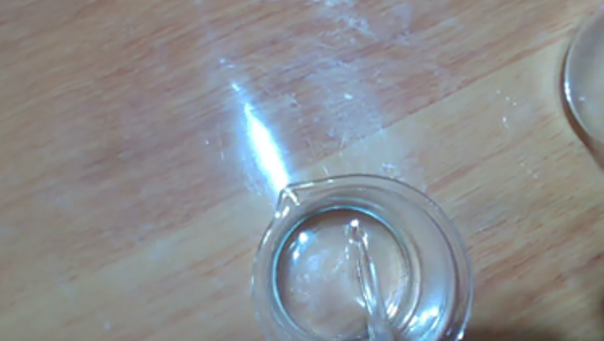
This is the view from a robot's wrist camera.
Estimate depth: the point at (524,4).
roughly 33.6 cm
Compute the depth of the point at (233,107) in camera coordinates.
roughly 33.4 cm
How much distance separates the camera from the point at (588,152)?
roughly 33.0 cm
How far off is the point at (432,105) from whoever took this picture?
roughly 33.3 cm
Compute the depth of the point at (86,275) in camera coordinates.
roughly 32.7 cm
